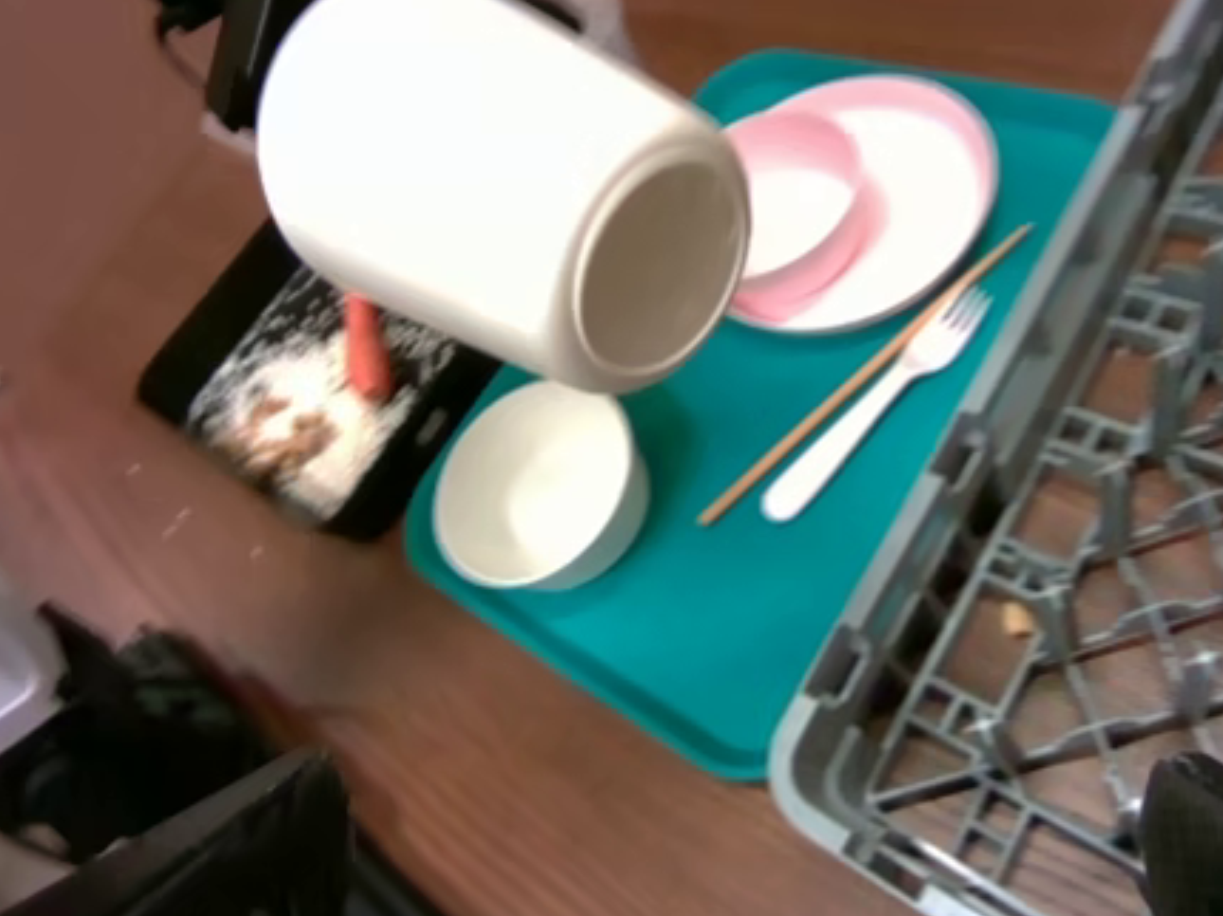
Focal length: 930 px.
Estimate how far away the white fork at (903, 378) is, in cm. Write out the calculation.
True size: about 16.6 cm
Edge pixels: (766, 516), (985, 297)
Apparent size = sqrt((985 - 766)^2 + (516 - 297)^2) = 310 px
Distance = focal length * true size / apparent size = 930 * 16.6 / 310 = 49.8 cm
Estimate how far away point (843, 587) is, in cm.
45.0
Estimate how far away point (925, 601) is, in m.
0.382
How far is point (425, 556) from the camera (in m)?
0.546
